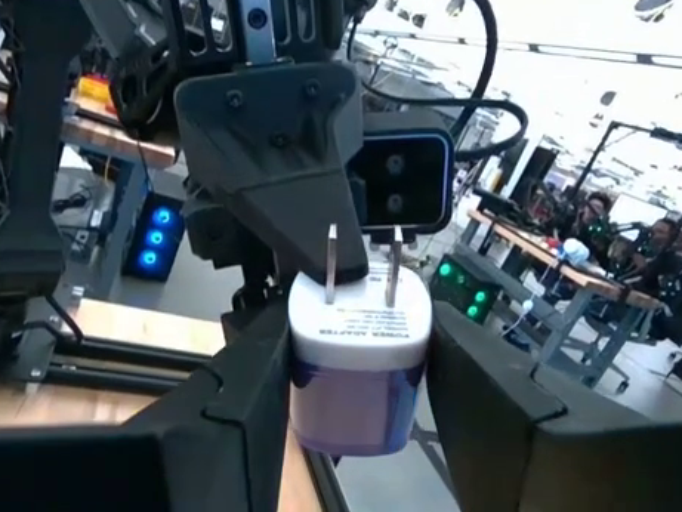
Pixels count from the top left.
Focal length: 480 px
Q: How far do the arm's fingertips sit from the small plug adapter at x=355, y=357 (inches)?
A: My estimate: 0.7 in.
